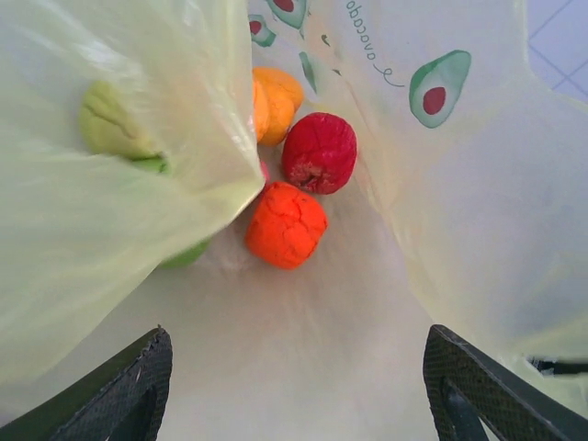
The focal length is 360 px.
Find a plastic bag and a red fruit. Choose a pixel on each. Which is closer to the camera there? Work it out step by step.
Plastic bag: at (270, 357), depth ≈ 24.5 cm
Red fruit: at (319, 155), depth ≈ 28.0 cm
Compare the depths: 24.5 < 28.0
Closer: plastic bag
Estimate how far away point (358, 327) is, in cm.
28.6
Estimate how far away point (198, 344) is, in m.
0.230
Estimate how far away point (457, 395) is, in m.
0.080
